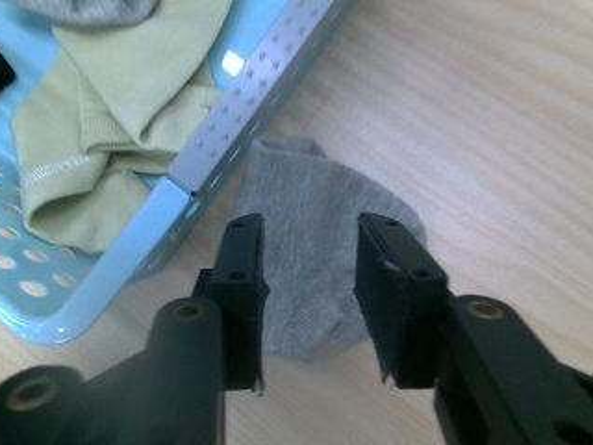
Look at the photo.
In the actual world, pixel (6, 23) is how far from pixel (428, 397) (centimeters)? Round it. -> 29
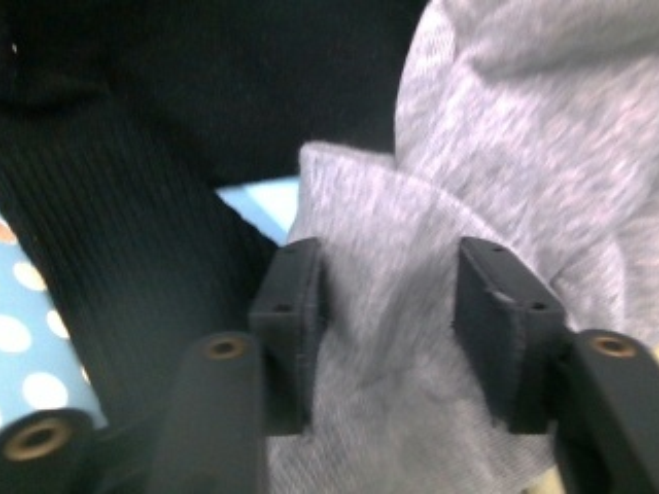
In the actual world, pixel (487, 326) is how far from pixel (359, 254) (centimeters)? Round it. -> 3
